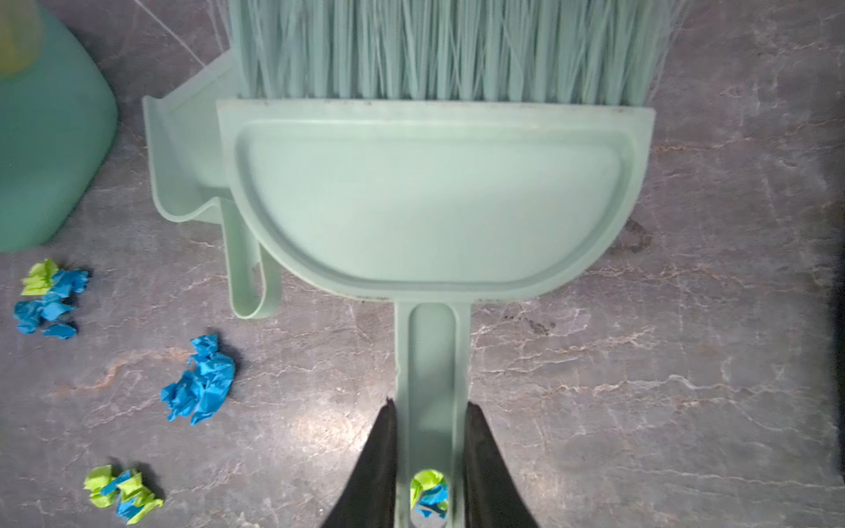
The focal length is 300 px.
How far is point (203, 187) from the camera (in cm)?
23.4
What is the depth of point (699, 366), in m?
0.151
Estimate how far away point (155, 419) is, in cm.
23.8
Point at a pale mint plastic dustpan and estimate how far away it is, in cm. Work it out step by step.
Pixel: (435, 207)
Opposite edges: (428, 468), (436, 102)
Size in the image = sqrt((436 - 428)^2 + (468 - 102)^2) = 366 px
True size: about 10.3 cm
Distance = focal length * true size / size in the image = 300 * 10.3 / 366 = 8.4 cm
